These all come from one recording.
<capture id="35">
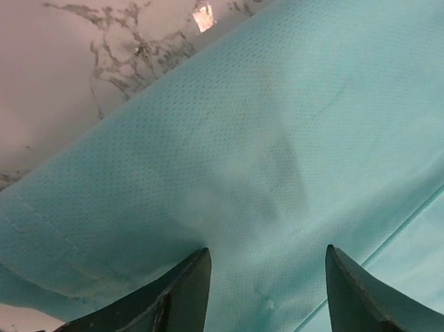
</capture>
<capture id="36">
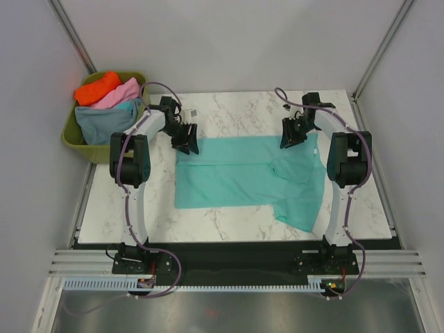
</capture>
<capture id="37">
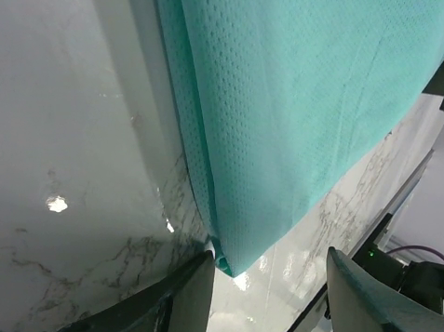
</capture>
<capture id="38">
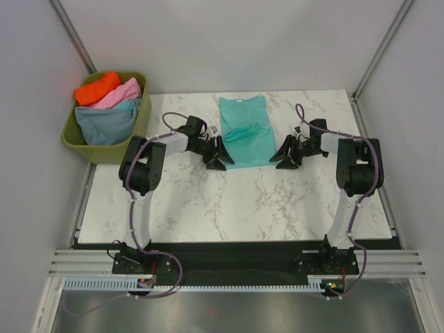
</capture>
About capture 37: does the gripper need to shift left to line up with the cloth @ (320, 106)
no
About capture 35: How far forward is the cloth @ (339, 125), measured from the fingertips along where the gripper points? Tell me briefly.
The along-axis distance from the fingertips to the cloth @ (339, 125) works out to 4.8 cm.
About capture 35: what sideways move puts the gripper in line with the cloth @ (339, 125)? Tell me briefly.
Laterally, the cloth @ (339, 125) lies away from the gripper tips by 3.2 cm to the right.
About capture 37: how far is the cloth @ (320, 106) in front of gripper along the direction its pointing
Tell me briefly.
For the fingertips to be even with the cloth @ (320, 106), the arm must advance 2.6 cm.
